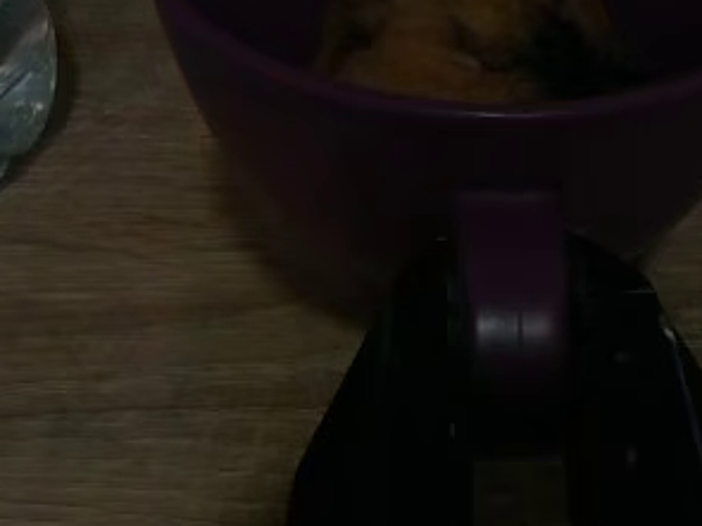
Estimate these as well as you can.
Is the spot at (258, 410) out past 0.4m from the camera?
no
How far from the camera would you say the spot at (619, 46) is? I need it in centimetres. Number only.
15.3
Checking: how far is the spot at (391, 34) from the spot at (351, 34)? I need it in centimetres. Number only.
0.8
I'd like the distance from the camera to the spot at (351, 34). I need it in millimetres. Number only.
154
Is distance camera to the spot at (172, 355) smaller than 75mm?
no
